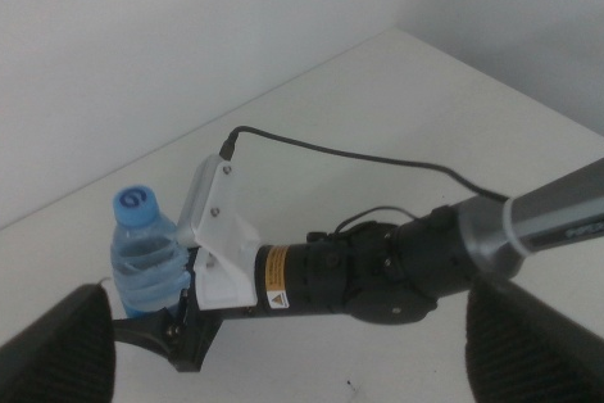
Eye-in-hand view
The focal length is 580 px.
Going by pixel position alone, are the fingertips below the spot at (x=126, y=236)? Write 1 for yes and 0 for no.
1
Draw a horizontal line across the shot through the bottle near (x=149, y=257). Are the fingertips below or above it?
below
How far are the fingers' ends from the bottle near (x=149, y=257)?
34.4 centimetres
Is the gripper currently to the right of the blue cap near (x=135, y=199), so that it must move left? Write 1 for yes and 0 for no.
1
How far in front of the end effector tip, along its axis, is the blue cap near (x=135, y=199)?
29.9 centimetres
